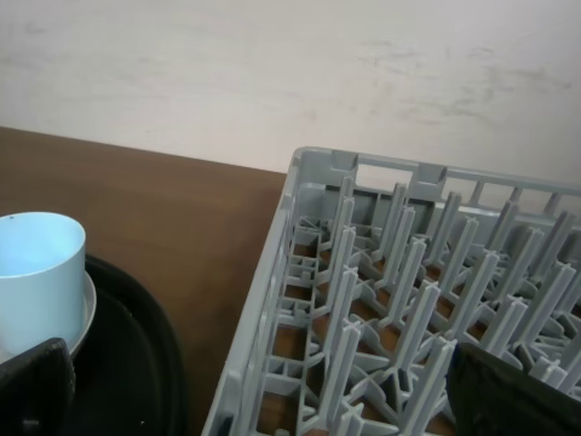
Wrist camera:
In the picture, is moving to the blue cup at <21, 253> from the centre a move towards or away from the right edge?
Answer: Away from.
If the blue cup at <21, 253> were pushed directly away from the centre of the photo, which way would it move in the image, right or left?
Answer: Left.
